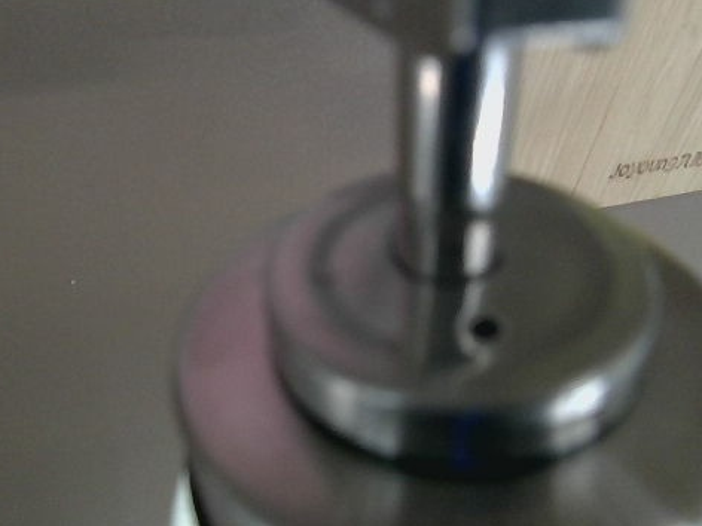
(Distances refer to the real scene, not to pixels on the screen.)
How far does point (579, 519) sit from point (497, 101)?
5.4 centimetres

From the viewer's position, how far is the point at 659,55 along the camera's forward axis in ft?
1.03

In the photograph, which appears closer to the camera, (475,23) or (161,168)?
(475,23)

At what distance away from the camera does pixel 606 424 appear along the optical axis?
0.09 m

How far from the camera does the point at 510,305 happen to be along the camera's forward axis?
0.10 m

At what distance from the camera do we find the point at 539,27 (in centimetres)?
8.7

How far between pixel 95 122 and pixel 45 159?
0.02 m

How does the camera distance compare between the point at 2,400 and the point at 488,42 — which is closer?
the point at 488,42

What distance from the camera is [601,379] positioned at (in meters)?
0.09

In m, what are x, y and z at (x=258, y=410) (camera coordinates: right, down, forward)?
(-0.013, 0.021, 0.095)

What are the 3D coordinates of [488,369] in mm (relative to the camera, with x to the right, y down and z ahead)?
(17, 13, 86)

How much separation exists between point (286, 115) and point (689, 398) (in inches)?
7.89

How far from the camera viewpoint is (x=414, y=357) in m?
0.09

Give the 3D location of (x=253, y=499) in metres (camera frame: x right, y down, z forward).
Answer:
(-0.012, 0.030, 0.087)

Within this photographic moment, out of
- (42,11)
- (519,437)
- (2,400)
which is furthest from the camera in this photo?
(2,400)

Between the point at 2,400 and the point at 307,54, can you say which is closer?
the point at 307,54

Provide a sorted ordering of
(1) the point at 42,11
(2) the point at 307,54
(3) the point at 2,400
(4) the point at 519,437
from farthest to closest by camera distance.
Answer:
(3) the point at 2,400
(2) the point at 307,54
(1) the point at 42,11
(4) the point at 519,437

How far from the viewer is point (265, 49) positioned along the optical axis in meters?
0.25

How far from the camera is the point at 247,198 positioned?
28.6 centimetres

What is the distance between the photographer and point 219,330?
0.11m

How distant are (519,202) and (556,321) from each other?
0.03m

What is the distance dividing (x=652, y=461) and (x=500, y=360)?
0.078 ft
